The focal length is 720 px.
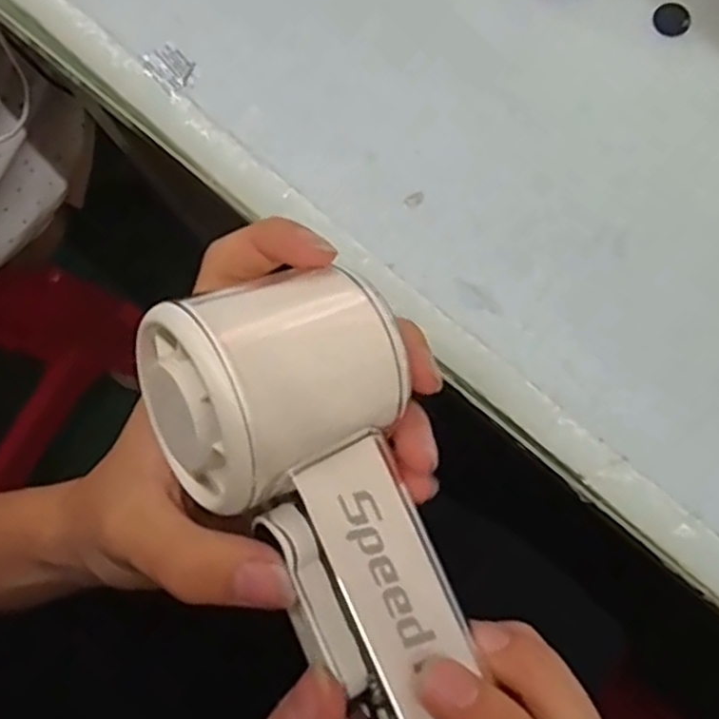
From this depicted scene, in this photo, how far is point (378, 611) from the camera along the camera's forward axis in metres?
0.184

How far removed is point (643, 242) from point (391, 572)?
0.172 m

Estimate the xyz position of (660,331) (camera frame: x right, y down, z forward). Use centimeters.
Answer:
(11.5, -1.1, 27.6)

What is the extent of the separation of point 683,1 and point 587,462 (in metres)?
0.199

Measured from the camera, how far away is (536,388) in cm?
27.2

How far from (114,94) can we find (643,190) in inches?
8.92

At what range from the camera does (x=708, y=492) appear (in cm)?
26.5

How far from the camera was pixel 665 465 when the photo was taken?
10.52 inches

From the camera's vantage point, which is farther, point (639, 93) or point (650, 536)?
point (639, 93)

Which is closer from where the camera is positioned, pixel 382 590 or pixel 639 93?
pixel 382 590

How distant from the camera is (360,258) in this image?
28.3 cm

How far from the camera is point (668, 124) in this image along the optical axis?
0.957ft

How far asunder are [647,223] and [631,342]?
4.9 centimetres

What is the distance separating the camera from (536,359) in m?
0.274

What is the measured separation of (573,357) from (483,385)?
0.117 feet

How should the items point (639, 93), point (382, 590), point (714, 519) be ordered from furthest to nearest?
point (639, 93), point (714, 519), point (382, 590)

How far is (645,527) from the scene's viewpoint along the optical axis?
0.268 metres

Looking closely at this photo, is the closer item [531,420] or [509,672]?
[509,672]

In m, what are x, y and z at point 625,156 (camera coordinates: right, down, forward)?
(0.108, -0.083, 0.290)

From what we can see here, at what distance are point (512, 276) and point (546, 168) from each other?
0.049 m

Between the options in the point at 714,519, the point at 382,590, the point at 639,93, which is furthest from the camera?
the point at 639,93

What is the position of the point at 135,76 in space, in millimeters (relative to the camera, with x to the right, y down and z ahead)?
(-95, -120, 298)

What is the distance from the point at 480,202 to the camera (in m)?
0.287
